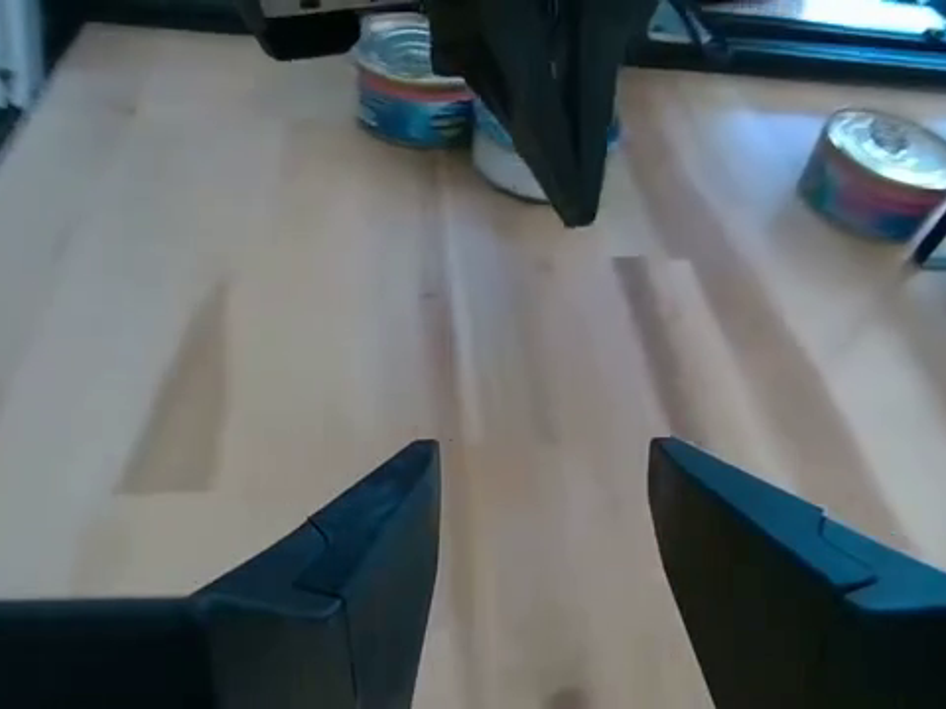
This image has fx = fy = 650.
Input: Let me know whether the green-label tuna tin at (885, 168) exceeds 0.05 m in width. Yes or no?
Output: Yes
Input: If I'm looking through this camera, how far away is the green-label tuna tin at (885, 168)?
Output: Around 0.365 m.
